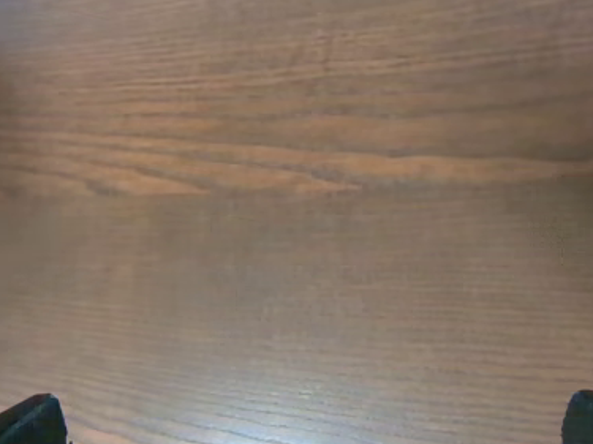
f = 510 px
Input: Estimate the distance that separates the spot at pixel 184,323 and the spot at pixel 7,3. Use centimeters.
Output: 35.8
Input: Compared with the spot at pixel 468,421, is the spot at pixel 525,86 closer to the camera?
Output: No.
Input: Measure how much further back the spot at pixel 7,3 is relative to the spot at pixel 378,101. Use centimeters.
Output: 15.1
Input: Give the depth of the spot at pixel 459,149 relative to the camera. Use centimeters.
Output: 30.0
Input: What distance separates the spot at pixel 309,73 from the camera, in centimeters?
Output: 34.9
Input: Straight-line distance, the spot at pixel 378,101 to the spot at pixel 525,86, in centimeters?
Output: 8.6
